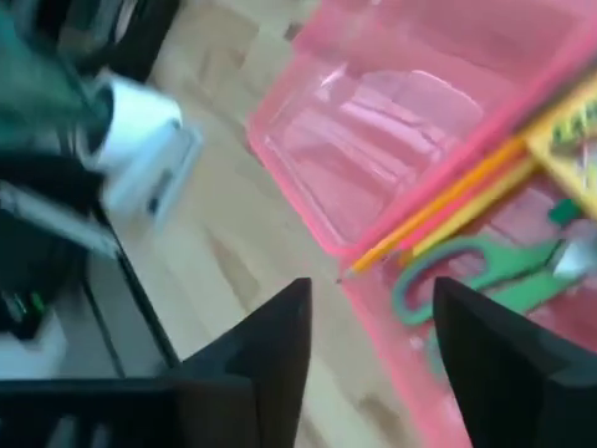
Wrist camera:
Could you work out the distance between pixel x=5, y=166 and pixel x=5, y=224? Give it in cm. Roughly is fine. 13 cm
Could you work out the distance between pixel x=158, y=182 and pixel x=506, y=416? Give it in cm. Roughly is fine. 43 cm
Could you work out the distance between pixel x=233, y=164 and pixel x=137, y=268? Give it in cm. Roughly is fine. 19 cm
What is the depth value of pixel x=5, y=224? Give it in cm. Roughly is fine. 60 cm
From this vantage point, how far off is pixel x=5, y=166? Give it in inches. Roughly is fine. 20 in
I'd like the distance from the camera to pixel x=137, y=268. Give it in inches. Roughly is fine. 19 in
